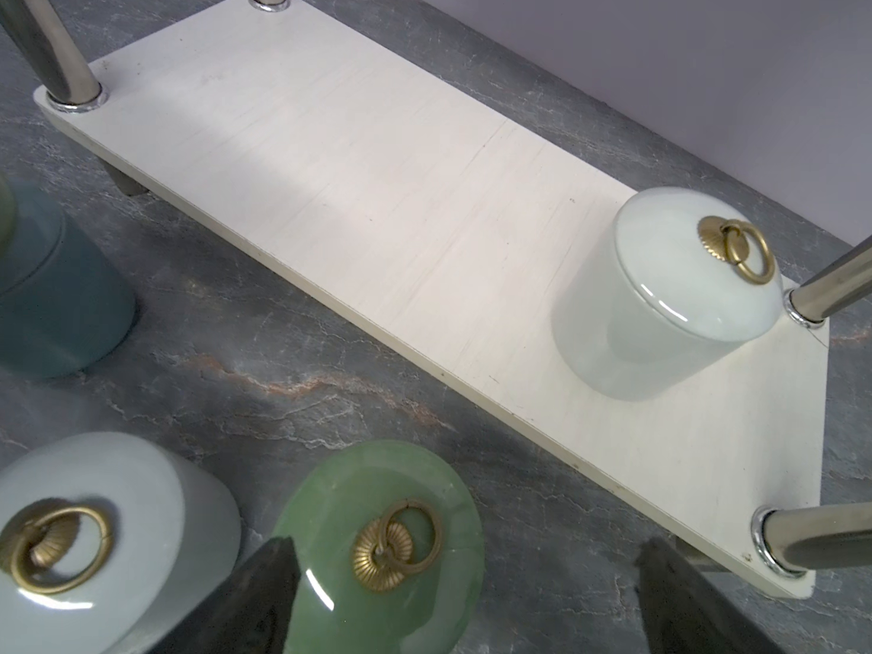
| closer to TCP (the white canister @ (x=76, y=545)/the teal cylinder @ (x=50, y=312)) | white canister |
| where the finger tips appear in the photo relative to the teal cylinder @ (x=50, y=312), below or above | below |
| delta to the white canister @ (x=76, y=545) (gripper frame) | left 12.9 cm, down 2.9 cm and forward 2.6 cm |
